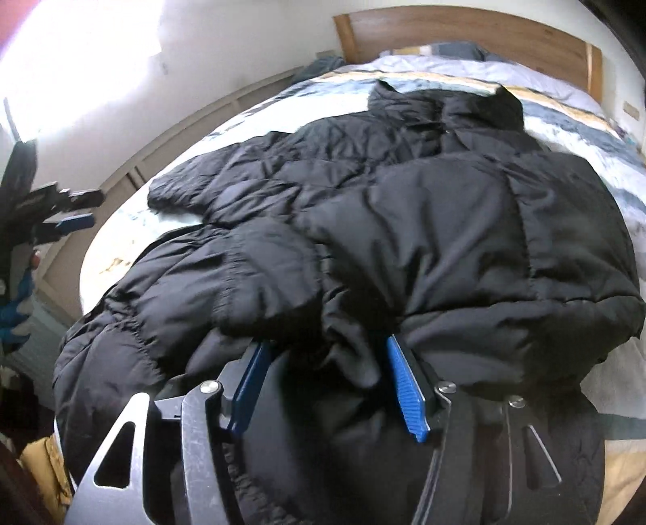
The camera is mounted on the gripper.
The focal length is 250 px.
**Question:** Depth-wise, the jacket at (404, 210) or the point at (163, 114): which comes first?
[a] the jacket at (404, 210)
[b] the point at (163, 114)
**Answer:** [a] the jacket at (404, 210)

**Question:** Roughly how far is the jacket at (404, 210) from the point at (201, 133) in the actual scene?
[a] 0.940 m
[b] 1.517 m
[c] 3.955 m
[d] 2.449 m
**Answer:** [b] 1.517 m

**Question:** How far is the point at (201, 133) from me, looking through this camera?
[a] 2.104 m
[b] 1.159 m
[c] 6.928 m
[d] 3.818 m
**Answer:** [b] 1.159 m

**Question:** I want to know how far the point at (410, 411) is from the camera.
[a] 0.149 m
[b] 0.073 m
[c] 0.035 m
[d] 0.304 m
**Answer:** [b] 0.073 m

